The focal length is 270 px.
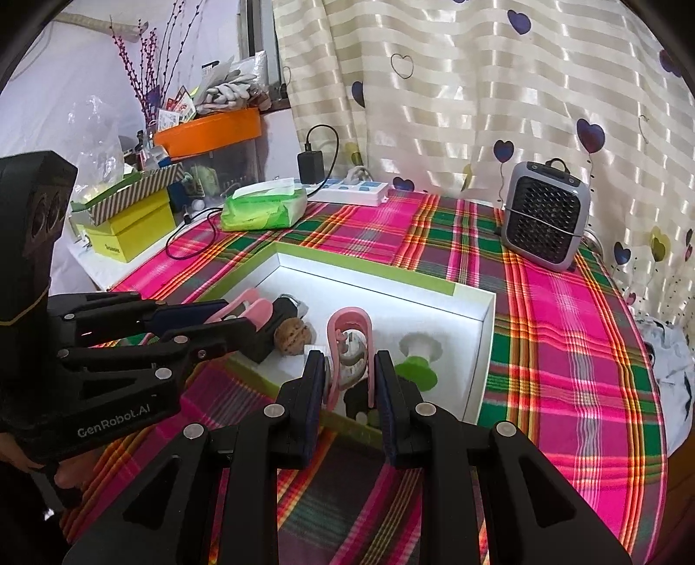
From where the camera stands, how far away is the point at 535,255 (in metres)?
0.29

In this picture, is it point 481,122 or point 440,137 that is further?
point 440,137

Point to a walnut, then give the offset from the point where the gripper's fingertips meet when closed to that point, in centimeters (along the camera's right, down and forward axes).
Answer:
[293, 337], offset (-4.1, -0.2, 7.0)

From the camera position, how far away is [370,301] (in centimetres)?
25.8

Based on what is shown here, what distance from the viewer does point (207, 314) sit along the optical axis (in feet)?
0.49

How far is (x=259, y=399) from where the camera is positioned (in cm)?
18.2

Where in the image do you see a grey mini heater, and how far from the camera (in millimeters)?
[544, 214], 260 millimeters

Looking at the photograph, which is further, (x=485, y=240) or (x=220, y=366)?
(x=485, y=240)

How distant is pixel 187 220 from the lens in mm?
481

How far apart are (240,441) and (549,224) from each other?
37.0cm

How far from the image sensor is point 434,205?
1.519 feet

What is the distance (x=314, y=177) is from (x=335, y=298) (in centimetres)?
33.1

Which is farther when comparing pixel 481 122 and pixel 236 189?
pixel 236 189

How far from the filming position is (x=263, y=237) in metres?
0.39

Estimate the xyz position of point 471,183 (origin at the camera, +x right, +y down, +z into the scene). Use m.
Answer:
(0.243, -0.210, 0.450)

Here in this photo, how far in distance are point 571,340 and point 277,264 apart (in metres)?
0.34

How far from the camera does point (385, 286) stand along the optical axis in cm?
25.7

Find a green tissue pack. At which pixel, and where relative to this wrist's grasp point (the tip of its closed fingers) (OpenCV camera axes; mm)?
(263, 206), offset (-132, -170, 264)

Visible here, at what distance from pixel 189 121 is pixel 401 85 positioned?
425 millimetres

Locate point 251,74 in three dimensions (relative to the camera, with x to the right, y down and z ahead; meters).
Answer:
(-0.218, -0.500, 0.435)
